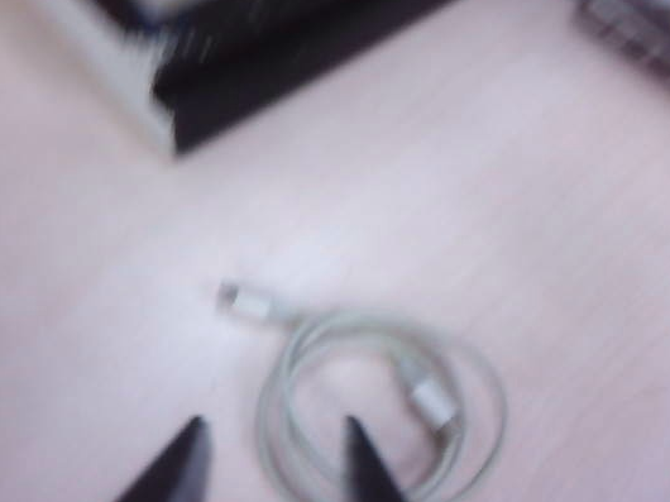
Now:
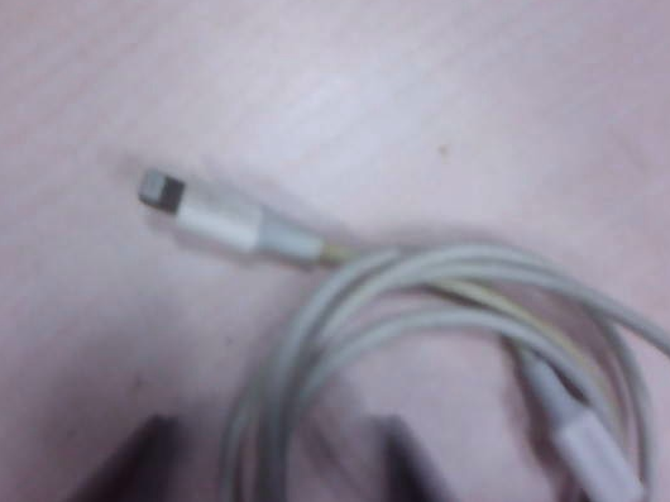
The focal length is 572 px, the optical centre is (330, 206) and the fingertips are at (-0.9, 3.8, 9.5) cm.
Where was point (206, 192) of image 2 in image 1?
[247, 290]
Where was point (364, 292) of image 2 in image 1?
[318, 329]
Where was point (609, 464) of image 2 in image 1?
[440, 396]
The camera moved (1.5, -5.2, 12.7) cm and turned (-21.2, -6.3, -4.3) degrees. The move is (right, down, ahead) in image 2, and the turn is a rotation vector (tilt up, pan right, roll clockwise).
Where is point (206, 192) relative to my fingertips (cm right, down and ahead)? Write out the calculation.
Match in image 1: (247, 290)
Lens distortion: small
With the camera's turn undone = (247, 290) rotated by (21.2, 6.3, 4.3) degrees = (312, 72)
Shift in y = 72 - 192 = -120 px
Pixels from centre = 72 - 206 = -134 px
Depth = (focal length * move down - pixels from centre * move ahead) / shift = (572 * (-5.2) - (-134) * 12.7) / (-120) = (-2974.4 - (-1701.8)) / (-120) = -1272.6 / (-120) = 10.6 cm
Right of the camera = (x - centre x) * depth / focal length = (206 - 330) * 10.6 / 572 = -2.3 cm
Down from the camera = (y - centre y) * depth / focal length = (192 - 206) * 10.6 / 572 = -0.3 cm
Offset = (right, down, depth) - fingertips = (-2.3, -0.3, 10.6) - (-0.9, 3.8, 9.5) = (-1.4, -4.1, 1.1) cm
If I closed now, would that point be between the fingertips? no
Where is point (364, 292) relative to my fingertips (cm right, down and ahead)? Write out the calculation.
Match in image 1: (318, 329)
Lens distortion: small
With the camera's turn undone = (318, 329) rotated by (21.2, 6.3, 4.3) degrees = (380, 116)
Shift in y = 116 - 292 = -176 px
Pixels from centre = 116 - 206 = -90 px
Depth = (focal length * move down - pixels from centre * move ahead) / shift = (572 * (-5.2) - (-90) * 12.7) / (-176) = (-2974.4 - (-1143)) / (-176) = -1831.4 / (-176) = 10.4 cm
Right of the camera = (x - centre x) * depth / focal length = (364 - 330) * 10.4 / 572 = 0.6 cm
Down from the camera = (y - centre y) * depth / focal length = (292 - 206) * 10.4 / 572 = 1.6 cm
Offset = (right, down, depth) - fingertips = (0.6, 1.6, 10.4) - (-0.9, 3.8, 9.5) = (1.5, -2.2, 0.9) cm
If I closed now, would that point be between the fingertips? no
